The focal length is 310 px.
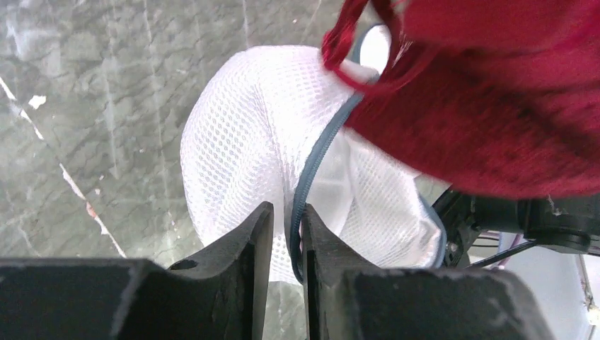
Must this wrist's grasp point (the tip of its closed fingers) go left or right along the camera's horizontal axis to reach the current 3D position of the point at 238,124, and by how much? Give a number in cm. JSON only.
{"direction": "left", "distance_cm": 2.5}

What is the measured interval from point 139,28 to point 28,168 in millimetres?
111

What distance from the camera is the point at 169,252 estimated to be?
8.30 inches

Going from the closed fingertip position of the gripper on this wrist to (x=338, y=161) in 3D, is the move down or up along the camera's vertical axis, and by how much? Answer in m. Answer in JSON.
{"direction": "up", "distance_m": 0.023}

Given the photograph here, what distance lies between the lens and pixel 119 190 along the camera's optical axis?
0.196 metres

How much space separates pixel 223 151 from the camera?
16.1cm

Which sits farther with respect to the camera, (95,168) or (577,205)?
(577,205)

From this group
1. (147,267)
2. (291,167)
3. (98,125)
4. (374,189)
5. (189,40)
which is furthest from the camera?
(189,40)

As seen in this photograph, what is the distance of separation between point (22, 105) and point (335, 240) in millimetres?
194

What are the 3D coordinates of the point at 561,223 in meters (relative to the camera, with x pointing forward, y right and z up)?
(0.306, 0.266, -0.052)

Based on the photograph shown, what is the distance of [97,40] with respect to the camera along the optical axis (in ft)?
0.630

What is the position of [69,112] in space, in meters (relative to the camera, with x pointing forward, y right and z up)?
(0.183, -0.139, 0.036)

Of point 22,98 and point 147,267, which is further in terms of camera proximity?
point 22,98

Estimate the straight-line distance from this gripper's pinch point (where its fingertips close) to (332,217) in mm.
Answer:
35

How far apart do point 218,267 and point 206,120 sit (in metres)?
0.106

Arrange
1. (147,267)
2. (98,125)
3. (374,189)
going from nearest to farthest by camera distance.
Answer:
(147,267)
(374,189)
(98,125)

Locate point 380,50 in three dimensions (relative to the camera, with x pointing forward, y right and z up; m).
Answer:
(0.316, 0.084, 0.126)

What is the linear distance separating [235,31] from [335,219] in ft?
0.562

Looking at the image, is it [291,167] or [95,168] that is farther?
[95,168]

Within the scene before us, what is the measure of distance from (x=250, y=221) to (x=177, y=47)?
0.166m

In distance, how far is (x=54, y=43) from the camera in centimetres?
18.0

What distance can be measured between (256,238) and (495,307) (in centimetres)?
7.5

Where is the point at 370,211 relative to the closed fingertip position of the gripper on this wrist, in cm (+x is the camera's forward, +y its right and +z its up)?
(2.3, 4.6, -0.5)

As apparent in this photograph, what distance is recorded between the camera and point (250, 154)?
0.157 meters

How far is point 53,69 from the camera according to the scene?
179 millimetres

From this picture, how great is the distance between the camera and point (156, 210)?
0.680ft

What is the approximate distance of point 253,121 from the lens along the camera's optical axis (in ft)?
0.507
